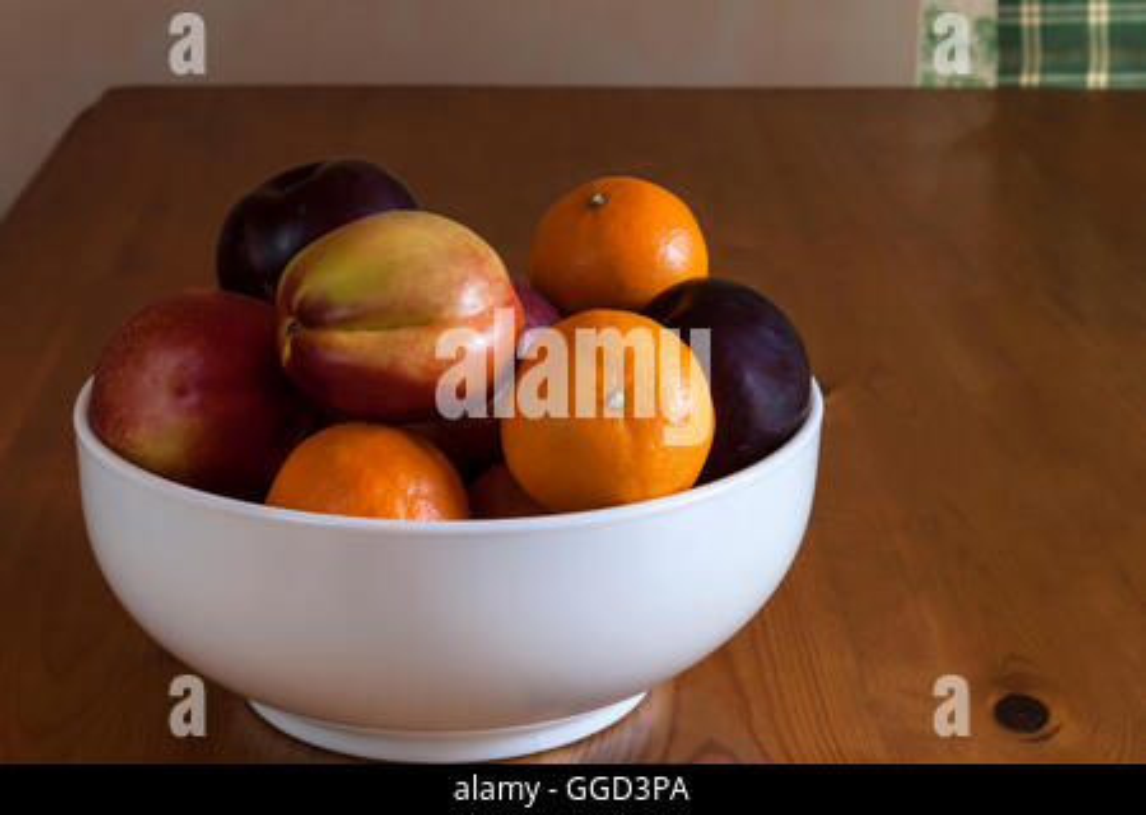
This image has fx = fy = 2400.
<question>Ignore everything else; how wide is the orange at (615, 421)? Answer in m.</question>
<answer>0.069 m</answer>
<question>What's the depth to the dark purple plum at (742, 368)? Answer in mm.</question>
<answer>832 mm</answer>
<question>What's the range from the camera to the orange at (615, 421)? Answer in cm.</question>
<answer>78.1 cm</answer>
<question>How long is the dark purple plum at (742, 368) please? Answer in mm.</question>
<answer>64 mm</answer>
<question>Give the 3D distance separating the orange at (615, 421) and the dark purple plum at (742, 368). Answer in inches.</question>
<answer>2.8 in</answer>
